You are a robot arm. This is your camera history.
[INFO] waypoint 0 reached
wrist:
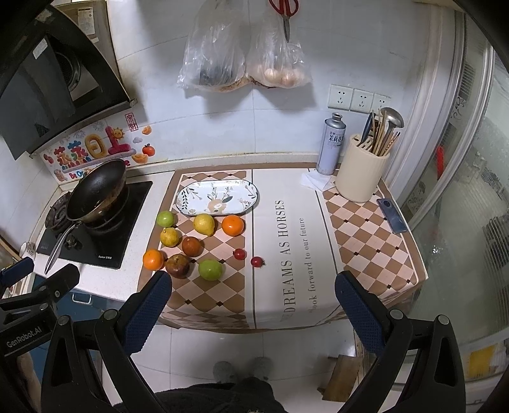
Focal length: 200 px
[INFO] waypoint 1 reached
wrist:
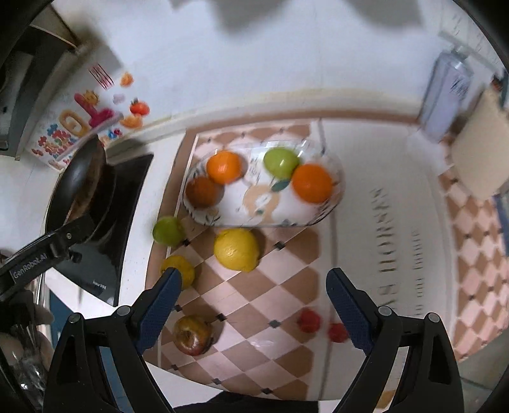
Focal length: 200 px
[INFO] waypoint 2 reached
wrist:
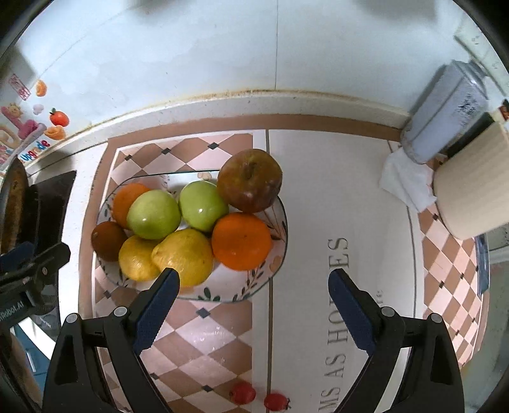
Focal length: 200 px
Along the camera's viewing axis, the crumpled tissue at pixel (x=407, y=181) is 238mm out.
